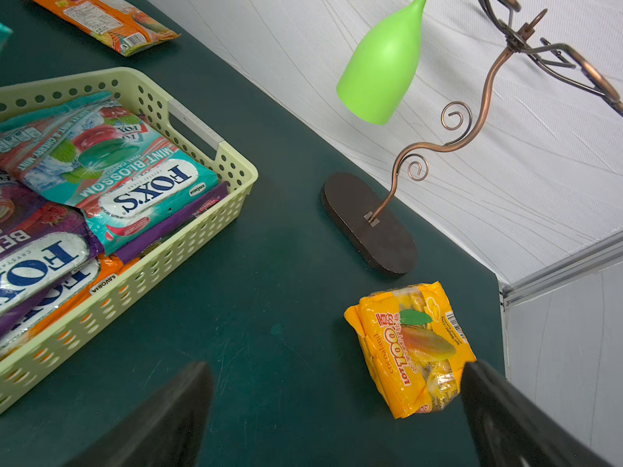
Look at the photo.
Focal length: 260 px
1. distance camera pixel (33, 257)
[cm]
around 23.5 cm
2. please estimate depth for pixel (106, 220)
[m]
around 0.259 m
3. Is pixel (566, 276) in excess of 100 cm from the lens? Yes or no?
no
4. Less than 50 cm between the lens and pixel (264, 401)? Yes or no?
yes
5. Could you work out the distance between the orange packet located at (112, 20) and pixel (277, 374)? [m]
around 0.602 m
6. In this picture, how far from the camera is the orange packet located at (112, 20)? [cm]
around 47.4 cm
